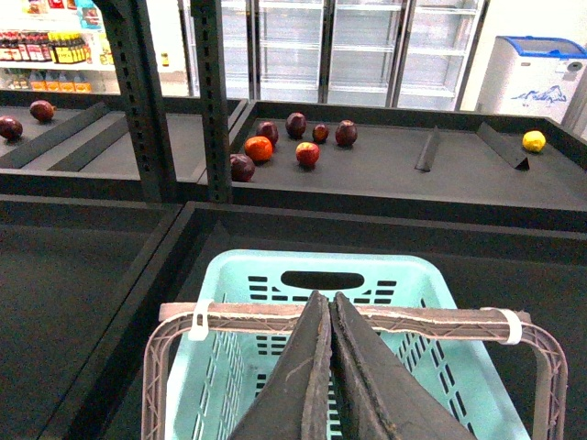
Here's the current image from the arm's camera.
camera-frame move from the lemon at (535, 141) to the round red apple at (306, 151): 817 millimeters to the left, 64 millimeters down and 130 millimeters back
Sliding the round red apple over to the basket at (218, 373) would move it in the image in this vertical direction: down.
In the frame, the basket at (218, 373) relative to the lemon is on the left.
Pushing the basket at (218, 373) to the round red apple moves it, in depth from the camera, farther
